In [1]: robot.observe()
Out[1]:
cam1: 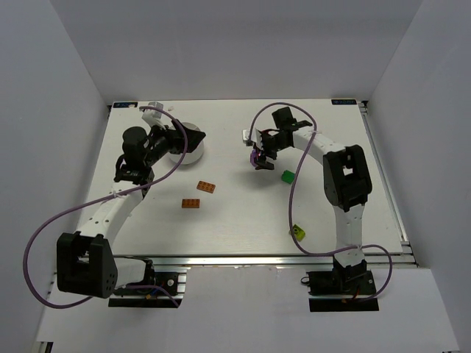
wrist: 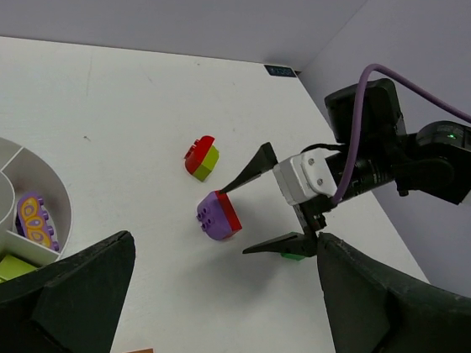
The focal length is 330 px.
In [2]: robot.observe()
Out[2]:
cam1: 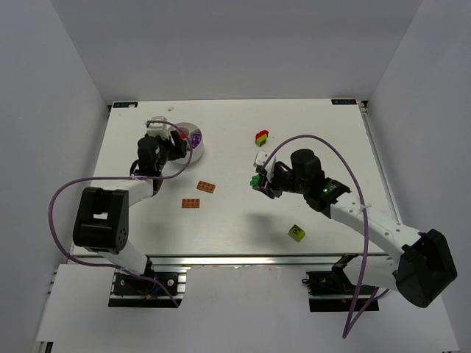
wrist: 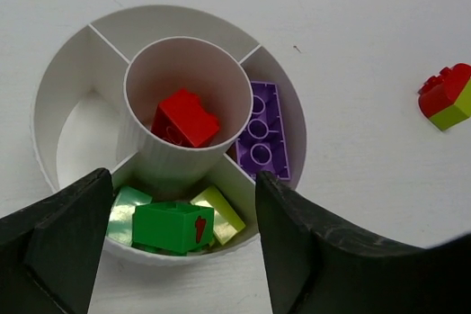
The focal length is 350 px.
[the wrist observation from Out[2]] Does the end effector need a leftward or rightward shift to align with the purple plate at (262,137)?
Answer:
Pretty sure it's right.
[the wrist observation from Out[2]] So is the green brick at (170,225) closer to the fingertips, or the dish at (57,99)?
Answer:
The green brick is nearer.
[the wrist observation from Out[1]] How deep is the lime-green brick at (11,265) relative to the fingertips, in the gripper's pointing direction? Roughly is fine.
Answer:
5 cm more.
